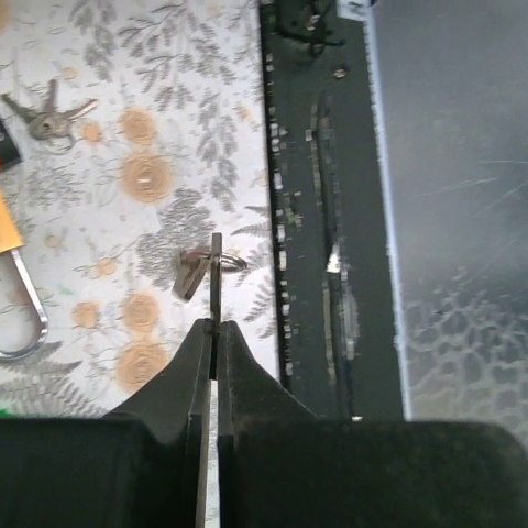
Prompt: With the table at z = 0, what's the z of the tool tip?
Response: The drop is 212 millimetres.

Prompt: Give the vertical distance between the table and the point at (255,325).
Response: Its height is 0 millimetres.

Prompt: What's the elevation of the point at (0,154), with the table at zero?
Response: Its height is 22 millimetres.

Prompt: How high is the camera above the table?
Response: The camera is at 351 millimetres.

